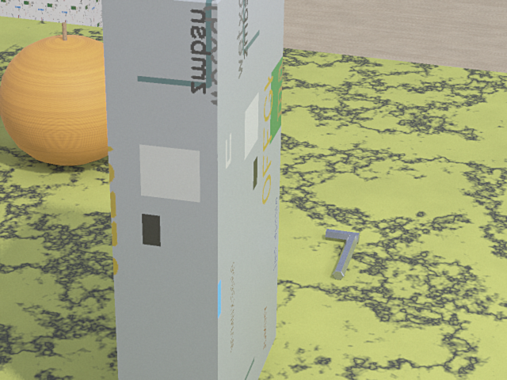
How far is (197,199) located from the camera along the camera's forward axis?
39.2 centimetres

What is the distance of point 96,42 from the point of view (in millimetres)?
674

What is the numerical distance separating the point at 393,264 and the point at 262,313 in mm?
120

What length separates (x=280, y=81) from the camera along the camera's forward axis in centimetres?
47.0

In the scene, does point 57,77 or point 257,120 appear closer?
point 257,120

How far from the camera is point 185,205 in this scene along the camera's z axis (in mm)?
394

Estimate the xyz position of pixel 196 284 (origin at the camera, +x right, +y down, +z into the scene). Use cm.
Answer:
(-1.9, 3.2, 40.6)

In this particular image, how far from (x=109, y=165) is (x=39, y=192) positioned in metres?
0.272

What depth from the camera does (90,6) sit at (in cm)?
279.1

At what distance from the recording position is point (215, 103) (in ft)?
1.232

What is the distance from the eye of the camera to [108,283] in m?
0.568

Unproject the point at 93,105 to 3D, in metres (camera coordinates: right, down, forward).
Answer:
(-0.088, -0.046, 0.650)

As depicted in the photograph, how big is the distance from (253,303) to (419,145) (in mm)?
284

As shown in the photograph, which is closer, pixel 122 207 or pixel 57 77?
pixel 122 207

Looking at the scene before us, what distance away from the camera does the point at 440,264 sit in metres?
0.589

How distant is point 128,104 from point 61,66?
27.6 cm
